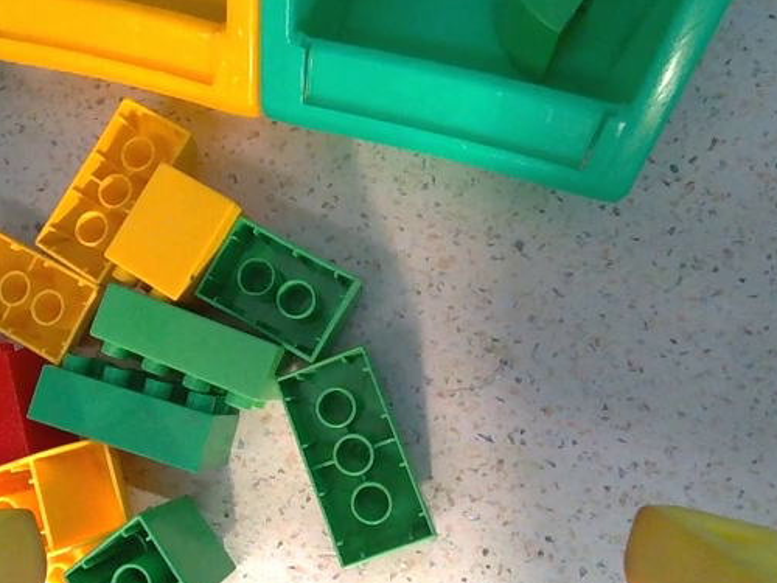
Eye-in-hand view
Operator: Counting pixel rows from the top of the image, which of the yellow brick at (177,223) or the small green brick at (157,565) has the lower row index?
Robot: the yellow brick
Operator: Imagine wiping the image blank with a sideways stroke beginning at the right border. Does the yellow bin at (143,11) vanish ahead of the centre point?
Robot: no
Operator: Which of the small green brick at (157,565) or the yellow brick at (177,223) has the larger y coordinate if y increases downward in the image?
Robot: the small green brick
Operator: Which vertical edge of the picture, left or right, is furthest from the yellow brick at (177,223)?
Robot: right
